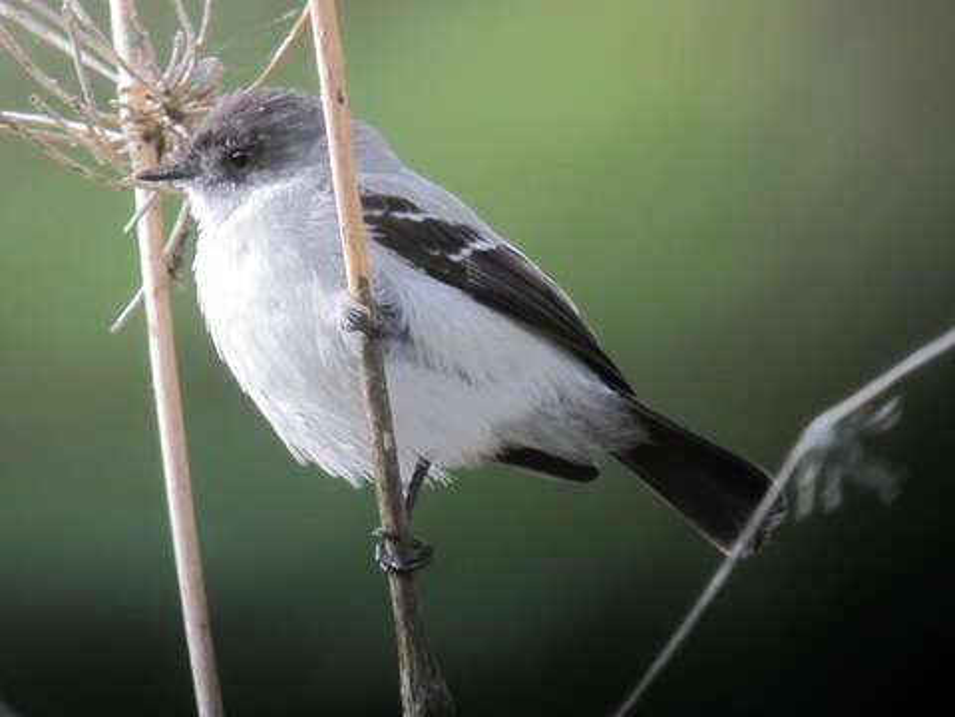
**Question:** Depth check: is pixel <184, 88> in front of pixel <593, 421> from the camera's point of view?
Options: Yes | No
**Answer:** Yes

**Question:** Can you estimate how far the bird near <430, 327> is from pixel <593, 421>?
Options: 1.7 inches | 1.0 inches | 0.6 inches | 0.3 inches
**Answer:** 1.7 inches

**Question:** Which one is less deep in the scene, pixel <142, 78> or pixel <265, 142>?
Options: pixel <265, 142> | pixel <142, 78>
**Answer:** pixel <142, 78>

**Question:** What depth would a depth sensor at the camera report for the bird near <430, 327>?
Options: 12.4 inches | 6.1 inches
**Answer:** 12.4 inches

